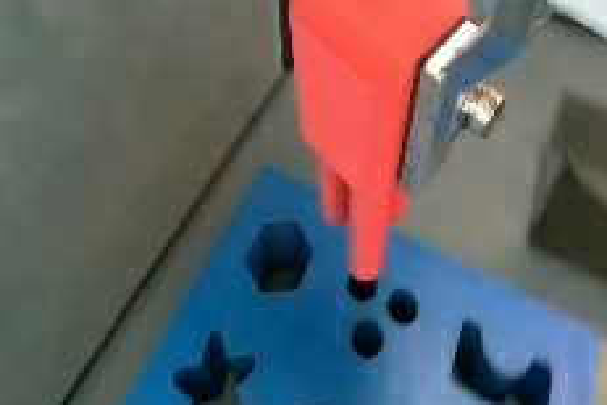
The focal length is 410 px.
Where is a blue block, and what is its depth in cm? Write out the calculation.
Pixel: (453, 393)
Opposite edges: (161, 344), (597, 344)
Apparent size = 597 - 161 = 436 px
Actual size ~ 25.0 cm
Distance = focal length * actual size / apparent size = 410 * 25.0 / 436 = 23.5 cm
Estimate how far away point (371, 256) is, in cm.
17.7
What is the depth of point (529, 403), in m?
0.243
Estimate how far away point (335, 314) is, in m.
0.244
